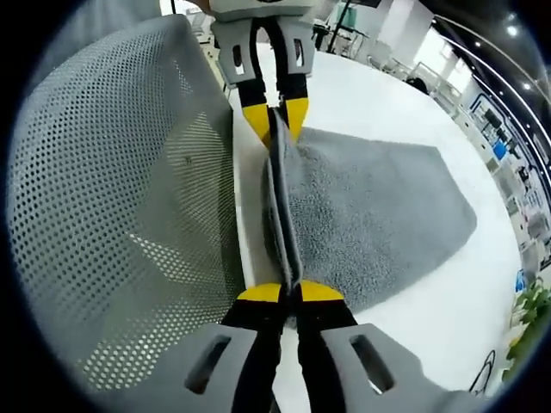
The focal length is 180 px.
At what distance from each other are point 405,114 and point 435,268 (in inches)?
16.05

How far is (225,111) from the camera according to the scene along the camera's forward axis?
218 millimetres

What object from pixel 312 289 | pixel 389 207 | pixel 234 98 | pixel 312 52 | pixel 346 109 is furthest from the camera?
pixel 346 109

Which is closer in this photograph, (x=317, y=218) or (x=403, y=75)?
(x=317, y=218)

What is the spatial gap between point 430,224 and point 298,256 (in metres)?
0.171

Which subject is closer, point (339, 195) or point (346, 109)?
point (339, 195)

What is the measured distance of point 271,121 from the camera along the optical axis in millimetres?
152

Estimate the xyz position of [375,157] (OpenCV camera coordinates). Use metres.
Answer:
(0.118, -0.055, 0.213)

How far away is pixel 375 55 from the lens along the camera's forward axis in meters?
2.207

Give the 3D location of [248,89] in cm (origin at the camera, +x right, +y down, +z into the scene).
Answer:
(-3.1, -9.3, 12.9)

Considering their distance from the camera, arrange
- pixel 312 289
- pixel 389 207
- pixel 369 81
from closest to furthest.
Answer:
pixel 312 289 → pixel 389 207 → pixel 369 81

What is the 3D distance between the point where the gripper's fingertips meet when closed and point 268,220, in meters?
0.054

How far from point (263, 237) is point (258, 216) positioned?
0.064ft

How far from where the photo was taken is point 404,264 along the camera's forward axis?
13.9cm

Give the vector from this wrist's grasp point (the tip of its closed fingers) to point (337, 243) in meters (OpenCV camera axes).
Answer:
(0.031, -0.020, 0.015)

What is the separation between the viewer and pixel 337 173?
183 mm

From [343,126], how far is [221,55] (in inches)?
7.81

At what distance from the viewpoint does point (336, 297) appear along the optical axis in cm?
8.3

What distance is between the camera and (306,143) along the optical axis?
20.6 centimetres

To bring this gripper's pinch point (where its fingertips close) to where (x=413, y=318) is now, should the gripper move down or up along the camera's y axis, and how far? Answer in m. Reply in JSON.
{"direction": "down", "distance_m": 0.069}

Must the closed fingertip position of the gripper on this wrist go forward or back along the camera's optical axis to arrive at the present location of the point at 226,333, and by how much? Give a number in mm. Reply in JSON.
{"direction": "back", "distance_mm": 75}

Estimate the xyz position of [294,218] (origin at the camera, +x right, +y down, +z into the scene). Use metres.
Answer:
(0.007, 0.015, 0.149)

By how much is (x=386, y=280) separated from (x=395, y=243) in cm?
3.9

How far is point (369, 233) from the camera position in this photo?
0.498 feet

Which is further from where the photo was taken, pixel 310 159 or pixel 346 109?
pixel 346 109

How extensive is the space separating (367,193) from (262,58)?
44.8cm

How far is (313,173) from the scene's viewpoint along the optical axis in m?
0.176
